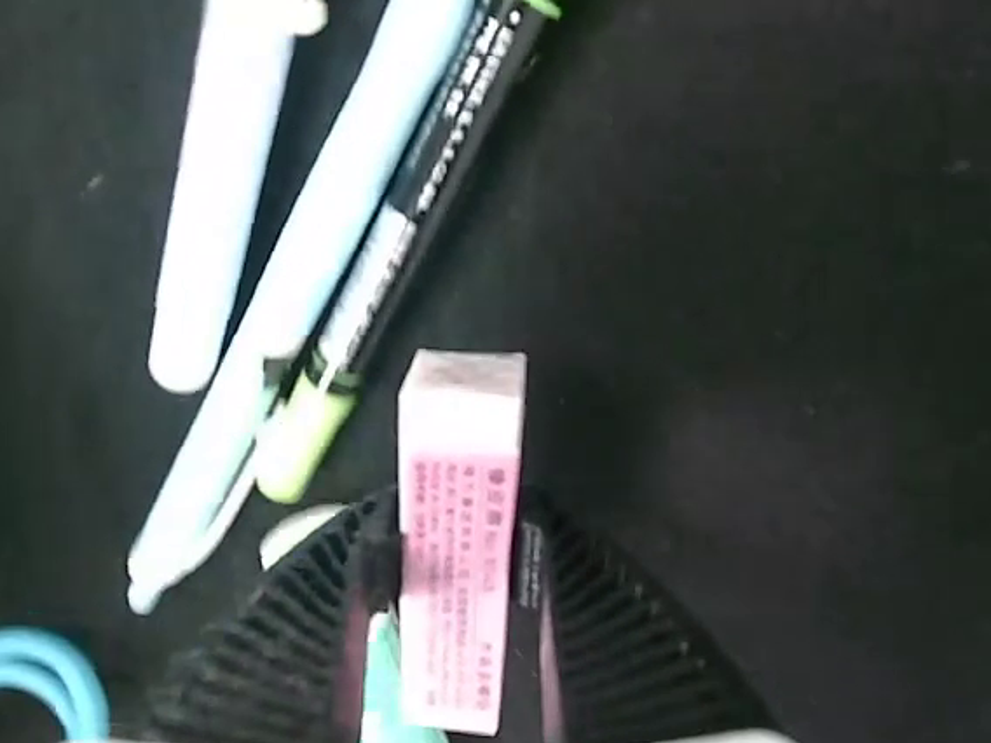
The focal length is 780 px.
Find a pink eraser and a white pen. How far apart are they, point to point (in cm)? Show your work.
Pink eraser: at (456, 576), depth ≈ 12.8 cm
White pen: at (222, 194), depth ≈ 12.8 cm
Offset across the image ≈ 7.3 cm
Depth offset = 12.8 − 12.8 = 0.0 cm
Straight-line distance = √(offset across the image² + depth offset²) = √(7.3² + 0.0²) = 7.3 cm
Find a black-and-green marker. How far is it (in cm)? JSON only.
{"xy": [416, 210], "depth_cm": 12.9}
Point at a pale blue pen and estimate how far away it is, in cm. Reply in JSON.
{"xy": [292, 332], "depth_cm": 13.9}
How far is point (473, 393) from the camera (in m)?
0.115
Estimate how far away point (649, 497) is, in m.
0.155
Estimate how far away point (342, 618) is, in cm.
10.3
